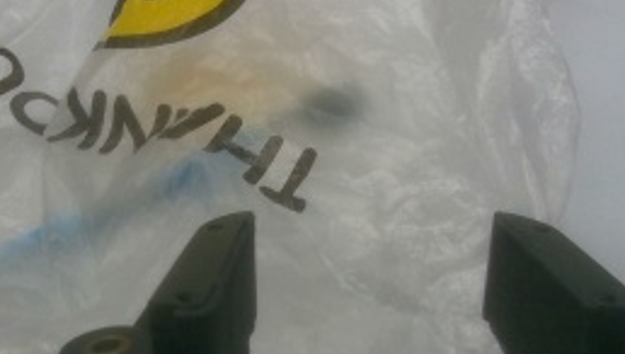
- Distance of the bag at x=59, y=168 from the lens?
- 24.6 centimetres
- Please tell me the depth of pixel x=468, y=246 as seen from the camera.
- 20.2 centimetres
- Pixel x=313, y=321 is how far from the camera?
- 19.0 centimetres
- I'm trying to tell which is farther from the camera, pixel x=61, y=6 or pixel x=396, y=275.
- pixel x=61, y=6
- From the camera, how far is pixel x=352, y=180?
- 22.1 centimetres
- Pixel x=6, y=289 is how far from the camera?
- 21.0 centimetres
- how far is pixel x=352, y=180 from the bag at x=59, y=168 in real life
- 13.6 centimetres
